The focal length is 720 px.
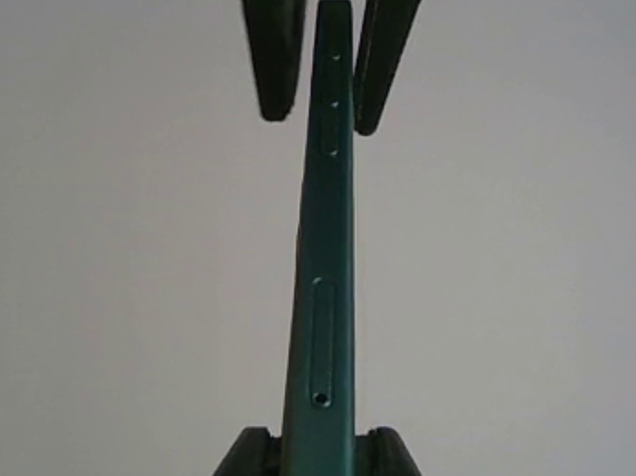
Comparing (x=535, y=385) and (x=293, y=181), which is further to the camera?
(x=535, y=385)

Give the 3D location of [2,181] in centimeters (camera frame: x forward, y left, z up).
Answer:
(52.2, 23.1, 4.2)

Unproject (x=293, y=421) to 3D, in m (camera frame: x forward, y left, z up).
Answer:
(0.084, 0.003, -0.021)

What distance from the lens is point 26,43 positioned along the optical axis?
1.729 feet

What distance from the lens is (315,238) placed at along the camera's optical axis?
0.344 feet

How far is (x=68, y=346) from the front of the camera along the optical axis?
0.537 meters

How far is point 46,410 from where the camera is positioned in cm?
53.2

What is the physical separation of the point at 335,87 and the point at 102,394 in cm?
46.6

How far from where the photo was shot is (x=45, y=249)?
0.532 metres

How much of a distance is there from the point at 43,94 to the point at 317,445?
51.1 cm

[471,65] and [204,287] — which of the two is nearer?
[204,287]

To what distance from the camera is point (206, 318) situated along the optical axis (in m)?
0.570

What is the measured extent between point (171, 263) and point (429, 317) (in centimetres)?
21.7

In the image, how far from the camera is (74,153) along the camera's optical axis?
0.538 metres

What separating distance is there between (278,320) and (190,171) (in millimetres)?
139

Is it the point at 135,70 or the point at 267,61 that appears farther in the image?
the point at 135,70

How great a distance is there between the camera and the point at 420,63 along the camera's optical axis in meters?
0.605

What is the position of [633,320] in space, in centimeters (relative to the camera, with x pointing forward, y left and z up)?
(67.1, -29.2, -7.6)

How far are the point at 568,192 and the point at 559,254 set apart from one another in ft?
0.188

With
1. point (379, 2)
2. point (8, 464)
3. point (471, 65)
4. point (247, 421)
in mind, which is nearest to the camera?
point (379, 2)

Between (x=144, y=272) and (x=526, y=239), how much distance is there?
0.329 m

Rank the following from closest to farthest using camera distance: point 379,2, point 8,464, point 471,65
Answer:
point 379,2
point 8,464
point 471,65

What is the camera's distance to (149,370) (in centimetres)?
55.6
